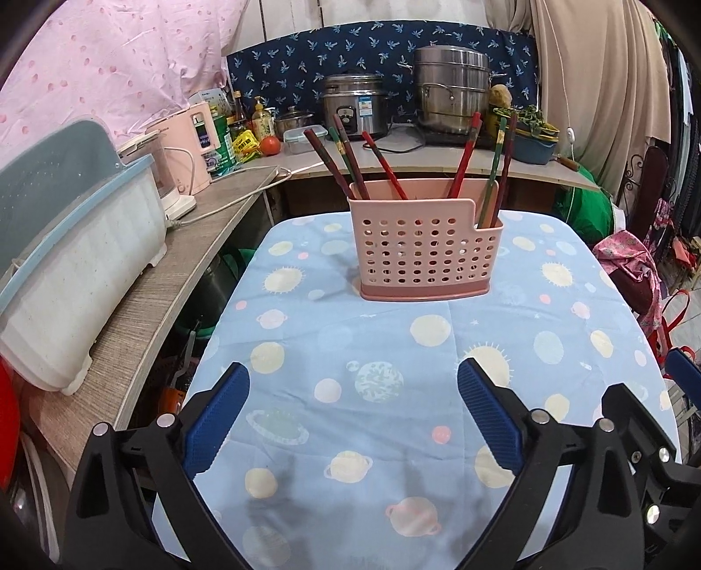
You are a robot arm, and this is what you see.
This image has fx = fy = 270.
depth at point x=495, y=215 = 0.299 metres
camera depth of point x=523, y=351 = 0.269 metres
more remote of point x=141, y=303 and point x=492, y=411 = point x=141, y=303
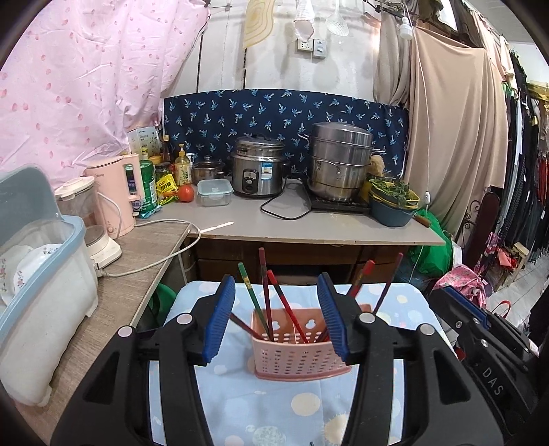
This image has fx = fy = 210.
depth at point x=108, y=202 = 0.487 metres
camera depth of point x=164, y=88 = 0.868 metres
more remote of point x=352, y=172 and point x=208, y=98 = point x=208, y=98
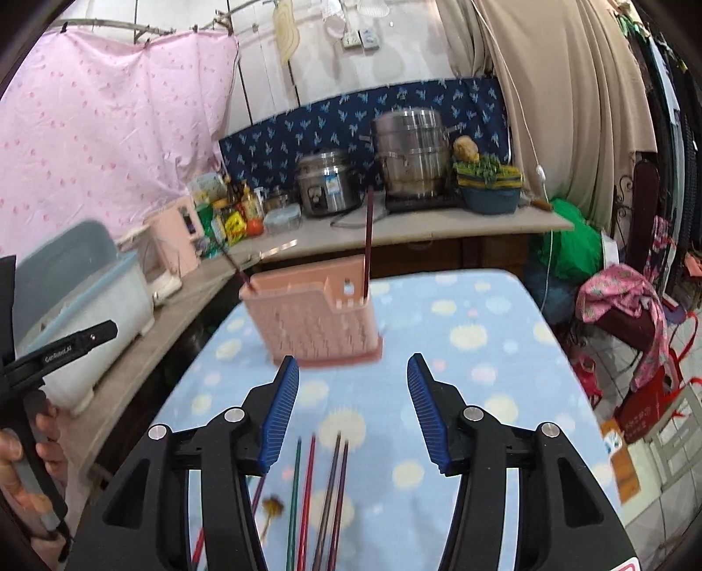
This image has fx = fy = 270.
depth at point x=456, y=464 = 0.060 metres
camera depth of point x=460, y=100 = 0.935 metres
more remote of point x=355, y=81 and point x=420, y=399 = point x=355, y=81
